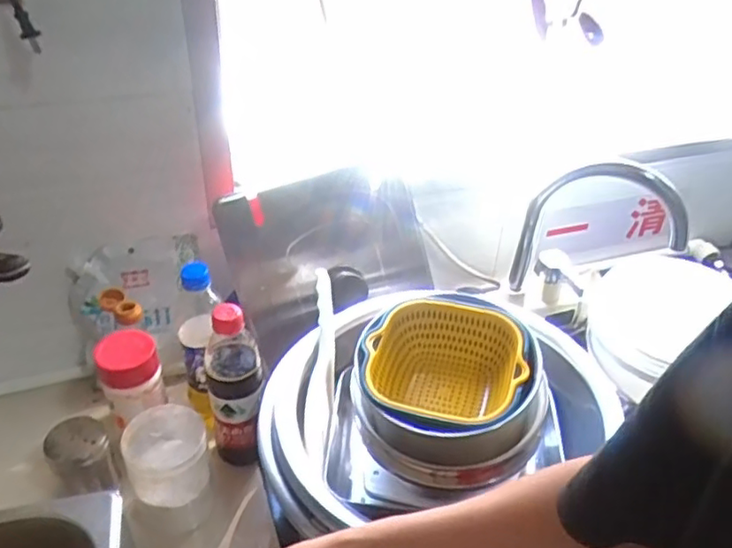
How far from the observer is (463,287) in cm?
105.3

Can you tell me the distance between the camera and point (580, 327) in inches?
39.53

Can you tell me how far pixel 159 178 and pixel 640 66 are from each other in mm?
558

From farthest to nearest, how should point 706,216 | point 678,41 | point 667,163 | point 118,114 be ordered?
point 706,216, point 667,163, point 118,114, point 678,41

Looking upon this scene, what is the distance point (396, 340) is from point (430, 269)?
1.074 ft

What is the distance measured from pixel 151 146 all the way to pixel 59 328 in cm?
28.2

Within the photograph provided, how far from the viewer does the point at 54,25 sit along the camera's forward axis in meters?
0.69

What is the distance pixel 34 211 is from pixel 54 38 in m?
0.20

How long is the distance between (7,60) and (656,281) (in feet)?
2.92

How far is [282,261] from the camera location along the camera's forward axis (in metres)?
0.86

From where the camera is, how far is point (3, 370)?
0.87m

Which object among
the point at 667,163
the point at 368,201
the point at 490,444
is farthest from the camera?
the point at 667,163

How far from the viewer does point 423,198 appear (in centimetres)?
84.1

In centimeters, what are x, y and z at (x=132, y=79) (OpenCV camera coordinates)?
(-25.7, -21.4, 71.9)

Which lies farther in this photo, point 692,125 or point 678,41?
point 692,125

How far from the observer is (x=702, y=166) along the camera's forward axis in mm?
1002

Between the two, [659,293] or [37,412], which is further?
[659,293]

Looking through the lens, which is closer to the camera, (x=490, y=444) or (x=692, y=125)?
(x=490, y=444)

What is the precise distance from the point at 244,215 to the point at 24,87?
10.61 inches

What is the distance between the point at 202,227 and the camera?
2.806ft

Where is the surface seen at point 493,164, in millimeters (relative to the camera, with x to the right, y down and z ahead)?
(144, -123, 734)

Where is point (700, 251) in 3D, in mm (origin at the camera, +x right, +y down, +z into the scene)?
(583, -39, 1138)

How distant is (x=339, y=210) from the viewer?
85.9 centimetres
